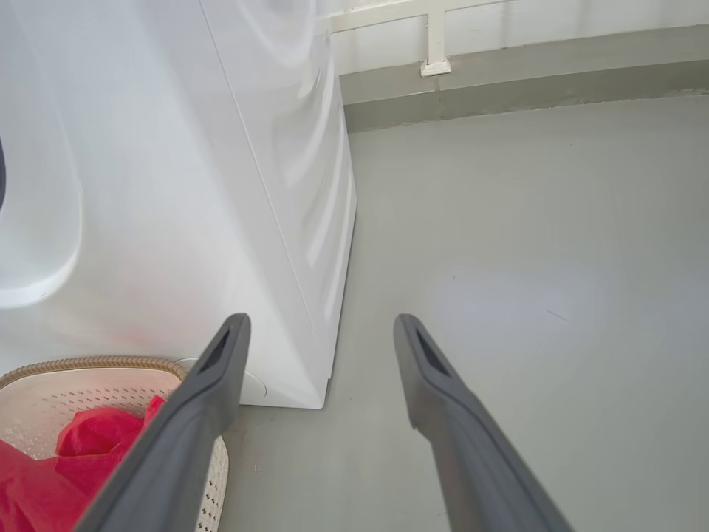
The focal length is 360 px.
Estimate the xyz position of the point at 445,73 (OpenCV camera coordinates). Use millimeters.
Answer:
(218, -457, 874)

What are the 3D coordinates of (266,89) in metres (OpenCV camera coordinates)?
(-0.062, -0.127, 0.251)

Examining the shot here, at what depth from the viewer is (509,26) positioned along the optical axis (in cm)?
93.2

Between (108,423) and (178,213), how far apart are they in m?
0.292

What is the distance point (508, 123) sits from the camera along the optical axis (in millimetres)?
776

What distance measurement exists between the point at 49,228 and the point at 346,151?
1.408ft

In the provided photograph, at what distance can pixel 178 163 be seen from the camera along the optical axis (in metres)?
0.181

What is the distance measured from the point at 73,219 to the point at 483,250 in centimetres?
49.5

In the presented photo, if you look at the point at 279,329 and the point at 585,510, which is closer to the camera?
the point at 279,329

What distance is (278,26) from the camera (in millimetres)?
274

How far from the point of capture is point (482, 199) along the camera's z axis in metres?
0.622

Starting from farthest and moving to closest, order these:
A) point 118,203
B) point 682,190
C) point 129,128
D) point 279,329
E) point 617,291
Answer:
point 682,190 > point 617,291 > point 279,329 > point 118,203 > point 129,128

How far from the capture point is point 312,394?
0.368 metres

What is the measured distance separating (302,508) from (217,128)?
34.7 cm

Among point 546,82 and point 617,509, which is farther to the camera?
point 546,82

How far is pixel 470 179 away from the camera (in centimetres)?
66.9

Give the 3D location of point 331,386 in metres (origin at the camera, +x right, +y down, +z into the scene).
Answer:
(-0.026, 0.142, 0.431)

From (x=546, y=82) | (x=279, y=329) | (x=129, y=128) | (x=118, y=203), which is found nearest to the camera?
(x=129, y=128)

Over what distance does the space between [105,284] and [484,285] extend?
0.438 meters

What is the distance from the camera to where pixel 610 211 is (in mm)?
559

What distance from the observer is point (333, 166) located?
471 millimetres

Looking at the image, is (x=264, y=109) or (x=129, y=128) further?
(x=264, y=109)

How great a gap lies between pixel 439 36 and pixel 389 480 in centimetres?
90.1
